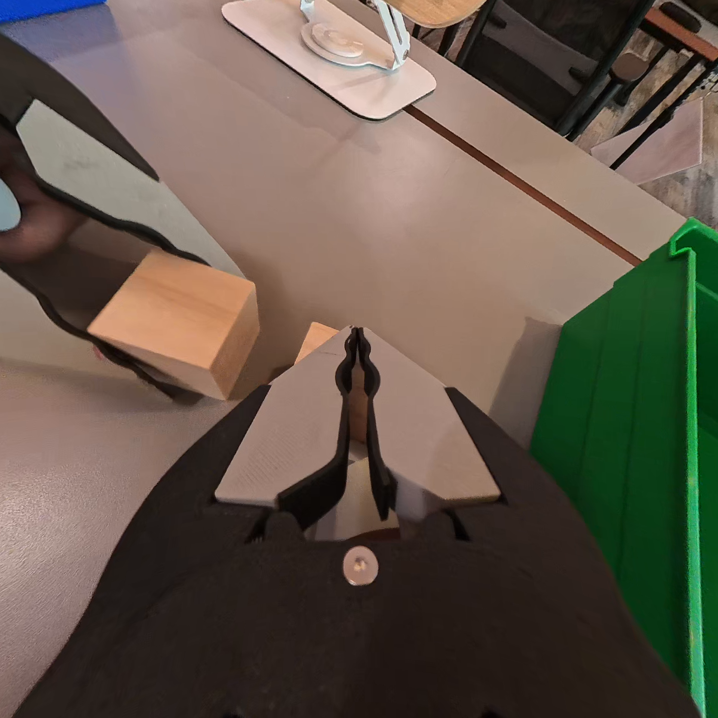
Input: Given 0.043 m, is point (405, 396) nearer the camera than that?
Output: Nope.
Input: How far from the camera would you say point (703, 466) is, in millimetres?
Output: Roughly 236 mm.
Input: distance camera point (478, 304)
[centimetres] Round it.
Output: Roughly 25 cm.
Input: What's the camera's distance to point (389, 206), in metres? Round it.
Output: Roughly 0.28 m.
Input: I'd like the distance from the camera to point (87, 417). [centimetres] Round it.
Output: Roughly 16 cm.
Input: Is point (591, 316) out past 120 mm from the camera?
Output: Yep.
